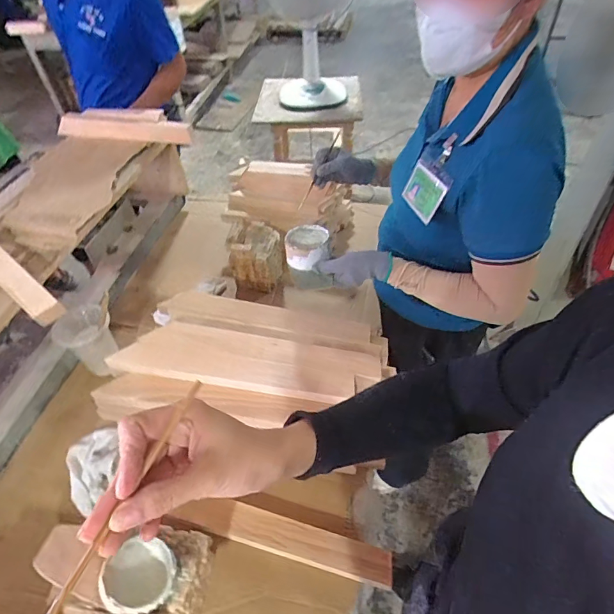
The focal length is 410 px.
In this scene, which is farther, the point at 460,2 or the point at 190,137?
the point at 190,137

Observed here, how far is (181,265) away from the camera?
1194 millimetres

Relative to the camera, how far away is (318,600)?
0.63 meters

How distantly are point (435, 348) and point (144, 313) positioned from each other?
71.4 cm

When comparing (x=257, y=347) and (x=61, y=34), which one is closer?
(x=257, y=347)

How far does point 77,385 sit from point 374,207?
3.154ft

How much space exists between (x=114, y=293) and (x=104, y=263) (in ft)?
0.43

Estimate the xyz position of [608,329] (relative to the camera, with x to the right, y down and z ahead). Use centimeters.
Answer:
(18.3, 1.4, 24.9)

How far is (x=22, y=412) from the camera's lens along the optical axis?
840mm

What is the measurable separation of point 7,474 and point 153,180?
85.5 cm

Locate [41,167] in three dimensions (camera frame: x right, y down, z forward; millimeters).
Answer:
(-673, -353, 1040)

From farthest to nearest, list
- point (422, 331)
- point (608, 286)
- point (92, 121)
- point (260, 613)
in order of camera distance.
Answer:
point (92, 121)
point (422, 331)
point (260, 613)
point (608, 286)

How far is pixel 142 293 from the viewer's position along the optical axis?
1.11m

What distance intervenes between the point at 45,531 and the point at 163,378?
13.01 inches

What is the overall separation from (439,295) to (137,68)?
1.12 meters

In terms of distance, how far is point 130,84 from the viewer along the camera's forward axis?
1249mm

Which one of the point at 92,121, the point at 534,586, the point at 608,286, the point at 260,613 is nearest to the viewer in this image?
the point at 534,586

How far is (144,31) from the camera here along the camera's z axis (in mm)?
1115

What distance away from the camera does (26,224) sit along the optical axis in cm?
87.9

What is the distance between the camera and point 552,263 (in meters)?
1.49

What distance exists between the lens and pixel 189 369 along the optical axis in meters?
0.70

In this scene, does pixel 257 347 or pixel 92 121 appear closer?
pixel 257 347

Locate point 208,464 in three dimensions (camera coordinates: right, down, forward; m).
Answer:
(-0.070, 0.111, 0.290)
